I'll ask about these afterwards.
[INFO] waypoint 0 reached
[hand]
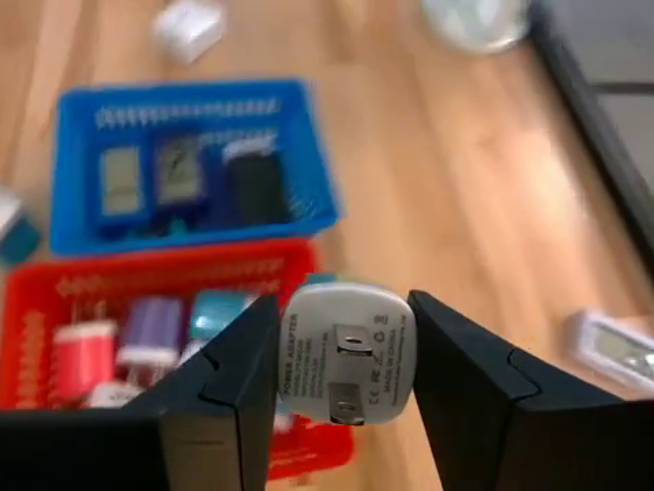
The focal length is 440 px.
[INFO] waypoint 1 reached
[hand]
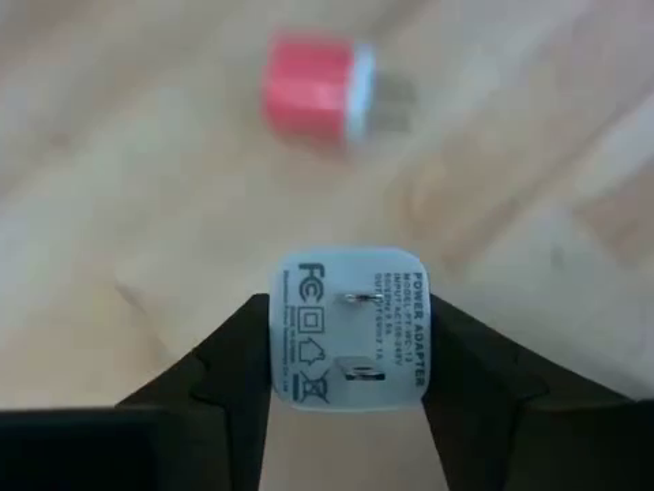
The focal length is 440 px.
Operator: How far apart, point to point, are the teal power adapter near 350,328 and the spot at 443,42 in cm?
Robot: The distance is about 13.9 centimeters.
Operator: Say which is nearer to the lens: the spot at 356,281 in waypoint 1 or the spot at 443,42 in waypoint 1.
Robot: I'd say the spot at 356,281 in waypoint 1.
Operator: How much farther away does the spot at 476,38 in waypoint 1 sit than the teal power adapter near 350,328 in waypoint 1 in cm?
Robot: The spot at 476,38 in waypoint 1 is farther by 9.0 centimeters.
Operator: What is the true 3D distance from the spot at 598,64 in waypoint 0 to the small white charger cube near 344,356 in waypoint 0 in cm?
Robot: About 207.7 centimeters apart.
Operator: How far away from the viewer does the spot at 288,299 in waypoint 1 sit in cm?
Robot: Approximately 9.0 centimeters.
